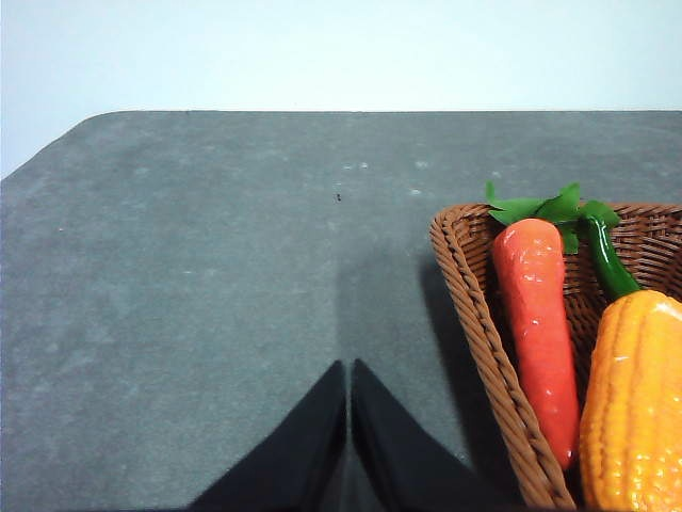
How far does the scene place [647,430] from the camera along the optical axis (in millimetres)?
187

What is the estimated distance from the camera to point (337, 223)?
1.442ft

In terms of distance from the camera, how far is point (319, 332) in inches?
12.45

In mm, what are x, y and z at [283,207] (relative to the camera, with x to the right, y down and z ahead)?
(-68, -46, 462)

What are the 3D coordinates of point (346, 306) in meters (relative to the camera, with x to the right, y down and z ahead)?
(-0.006, 0.036, 0.340)

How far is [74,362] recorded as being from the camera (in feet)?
0.951

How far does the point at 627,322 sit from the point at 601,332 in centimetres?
1.4

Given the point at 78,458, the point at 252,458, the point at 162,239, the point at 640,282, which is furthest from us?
the point at 162,239

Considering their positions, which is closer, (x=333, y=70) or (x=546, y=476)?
(x=546, y=476)

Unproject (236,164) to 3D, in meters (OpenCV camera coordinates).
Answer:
(-0.135, -0.103, 0.549)

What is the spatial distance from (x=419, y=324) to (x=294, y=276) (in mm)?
104

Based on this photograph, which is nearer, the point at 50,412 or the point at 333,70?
the point at 50,412

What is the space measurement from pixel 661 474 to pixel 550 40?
65.9 cm

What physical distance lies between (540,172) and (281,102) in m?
0.380

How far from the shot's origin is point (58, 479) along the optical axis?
22.7 centimetres

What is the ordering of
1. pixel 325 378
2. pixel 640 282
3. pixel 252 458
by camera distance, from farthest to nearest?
pixel 640 282
pixel 325 378
pixel 252 458

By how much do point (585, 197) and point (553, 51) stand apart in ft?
1.027

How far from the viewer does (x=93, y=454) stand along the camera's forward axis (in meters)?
0.238

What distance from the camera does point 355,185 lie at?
508mm

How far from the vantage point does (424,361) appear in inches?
11.66

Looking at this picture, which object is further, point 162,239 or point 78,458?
point 162,239

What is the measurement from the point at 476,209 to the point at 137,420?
0.780 feet

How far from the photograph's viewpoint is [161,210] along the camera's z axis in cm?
45.3
